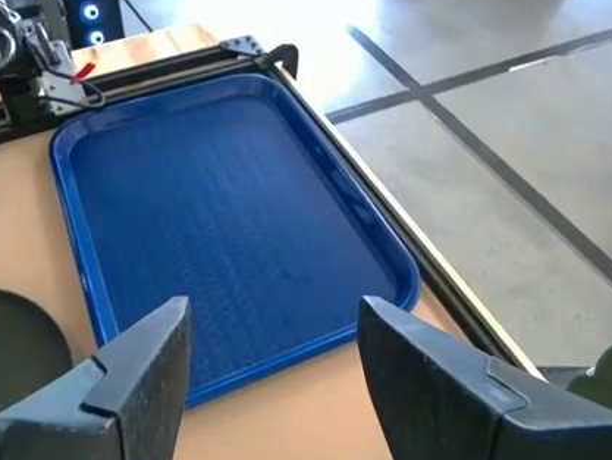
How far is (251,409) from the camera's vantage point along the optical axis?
46.4cm

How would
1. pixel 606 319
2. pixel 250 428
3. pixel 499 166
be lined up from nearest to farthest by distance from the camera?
pixel 250 428
pixel 606 319
pixel 499 166

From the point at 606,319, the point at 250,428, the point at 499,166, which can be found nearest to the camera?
the point at 250,428

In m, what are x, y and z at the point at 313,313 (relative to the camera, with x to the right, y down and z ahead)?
(0.006, 0.093, 0.532)

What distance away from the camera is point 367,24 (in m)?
2.655

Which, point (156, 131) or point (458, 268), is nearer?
point (156, 131)

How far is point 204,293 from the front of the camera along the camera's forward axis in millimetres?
532

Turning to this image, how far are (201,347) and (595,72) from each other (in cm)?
265.5

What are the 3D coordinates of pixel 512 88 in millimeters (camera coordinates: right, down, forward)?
(951, -655, 2381)

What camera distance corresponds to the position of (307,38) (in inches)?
99.36

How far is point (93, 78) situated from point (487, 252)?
4.819ft

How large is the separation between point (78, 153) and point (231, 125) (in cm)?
22.5

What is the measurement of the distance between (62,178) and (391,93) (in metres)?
1.927

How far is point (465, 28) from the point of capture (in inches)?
106.03

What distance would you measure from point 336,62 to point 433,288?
6.704 feet

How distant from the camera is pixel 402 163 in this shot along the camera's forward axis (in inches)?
79.06

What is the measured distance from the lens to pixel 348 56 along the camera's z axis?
2.453 m

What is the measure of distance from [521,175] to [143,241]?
1816 millimetres

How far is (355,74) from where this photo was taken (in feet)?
7.743

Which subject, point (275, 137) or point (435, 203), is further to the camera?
point (435, 203)

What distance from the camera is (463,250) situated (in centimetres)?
177.2

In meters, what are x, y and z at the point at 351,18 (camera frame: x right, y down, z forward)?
(0.239, -1.155, 2.689)

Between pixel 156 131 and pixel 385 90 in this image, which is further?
pixel 385 90
